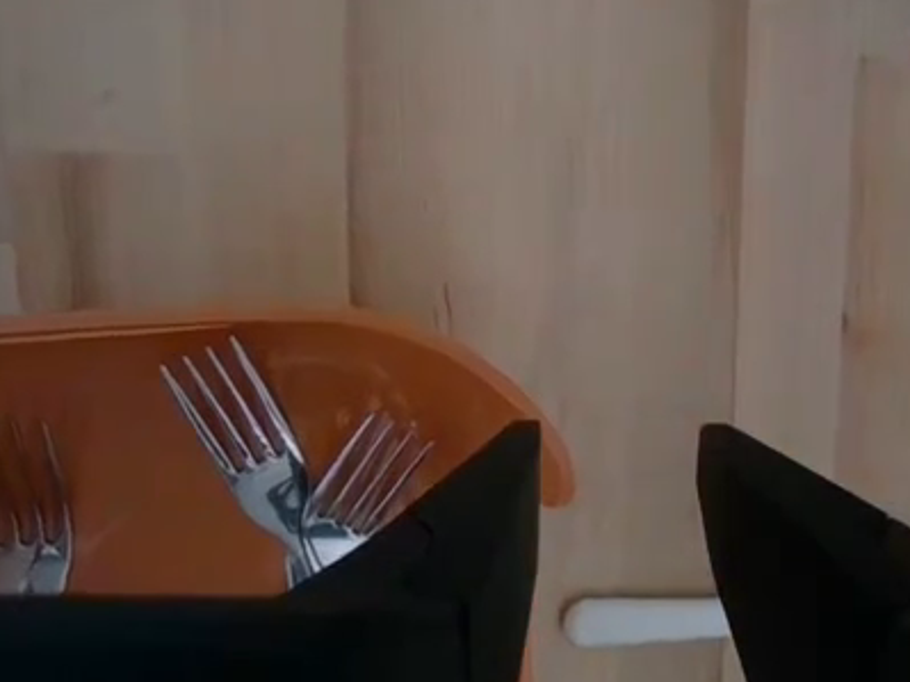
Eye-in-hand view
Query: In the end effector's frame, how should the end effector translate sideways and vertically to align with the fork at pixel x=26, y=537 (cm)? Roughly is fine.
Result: left 17 cm and down 7 cm
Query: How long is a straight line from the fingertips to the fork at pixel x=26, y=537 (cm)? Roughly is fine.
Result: 20 cm
